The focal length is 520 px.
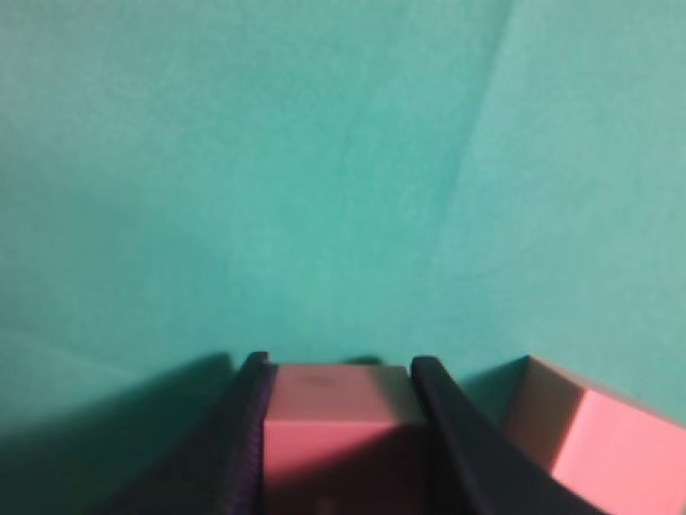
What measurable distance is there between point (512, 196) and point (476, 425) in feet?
0.222

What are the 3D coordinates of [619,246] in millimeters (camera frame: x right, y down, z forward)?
(71, 2, 137)

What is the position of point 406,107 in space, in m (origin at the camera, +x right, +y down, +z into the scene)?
(0.016, -0.033, 0.135)

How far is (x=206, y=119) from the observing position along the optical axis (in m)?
0.135

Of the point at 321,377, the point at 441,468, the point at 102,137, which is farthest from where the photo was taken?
the point at 102,137

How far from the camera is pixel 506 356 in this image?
13.7 cm

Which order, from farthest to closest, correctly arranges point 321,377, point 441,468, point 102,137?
point 102,137, point 321,377, point 441,468

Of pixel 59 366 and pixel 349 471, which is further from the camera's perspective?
pixel 59 366

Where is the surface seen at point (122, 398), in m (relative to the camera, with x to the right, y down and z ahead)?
(-0.057, 0.041, 0.135)

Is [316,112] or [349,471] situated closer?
[349,471]

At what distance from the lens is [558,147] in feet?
0.447

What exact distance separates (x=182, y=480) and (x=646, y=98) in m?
0.137

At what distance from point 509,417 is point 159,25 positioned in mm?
134

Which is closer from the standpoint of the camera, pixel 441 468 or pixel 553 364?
pixel 441 468

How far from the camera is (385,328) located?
0.136 metres

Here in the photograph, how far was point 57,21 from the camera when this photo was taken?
5.30 inches

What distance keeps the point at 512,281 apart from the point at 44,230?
0.395 feet

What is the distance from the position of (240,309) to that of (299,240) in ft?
0.076

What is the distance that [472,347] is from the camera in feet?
0.450

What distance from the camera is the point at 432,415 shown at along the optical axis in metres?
0.092

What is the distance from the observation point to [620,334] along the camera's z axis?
138 millimetres

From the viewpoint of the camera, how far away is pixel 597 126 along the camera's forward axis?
5.36 inches
